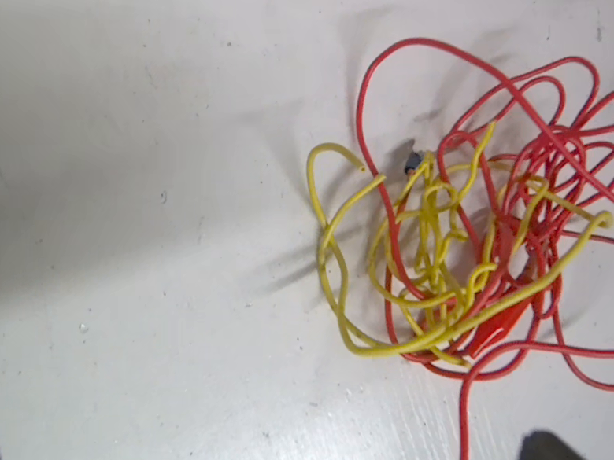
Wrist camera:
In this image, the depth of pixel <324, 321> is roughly 23.5 centimetres.
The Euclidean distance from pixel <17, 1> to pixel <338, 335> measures 18.1 centimetres.
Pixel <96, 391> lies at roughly 19.1 centimetres from the camera.
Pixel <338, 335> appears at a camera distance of 23.7 centimetres.
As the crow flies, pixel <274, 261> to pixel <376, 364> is 6.5 centimetres.
